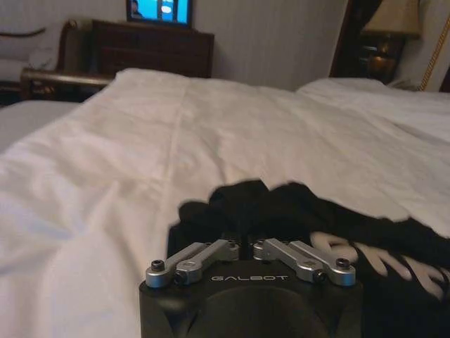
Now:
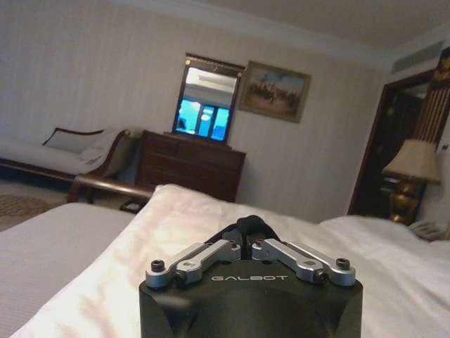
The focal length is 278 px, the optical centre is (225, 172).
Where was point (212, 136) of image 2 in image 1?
[174, 19]
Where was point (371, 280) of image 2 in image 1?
[343, 119]
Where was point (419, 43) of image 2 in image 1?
out of view
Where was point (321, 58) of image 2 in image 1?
out of view
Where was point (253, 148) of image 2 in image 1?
[221, 29]
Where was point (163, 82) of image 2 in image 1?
out of view
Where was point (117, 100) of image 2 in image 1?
out of view
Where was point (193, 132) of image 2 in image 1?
[151, 16]
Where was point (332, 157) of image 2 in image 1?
[308, 30]
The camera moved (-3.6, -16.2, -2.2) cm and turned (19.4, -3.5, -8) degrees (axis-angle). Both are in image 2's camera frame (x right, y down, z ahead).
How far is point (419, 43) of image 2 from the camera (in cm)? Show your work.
Match in image 1: out of view, so can't triangulate
Depth by eye ≈ 285.8 cm
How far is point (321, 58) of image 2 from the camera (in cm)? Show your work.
Match in image 1: out of view, so can't triangulate
Depth by eye ≈ 334.2 cm
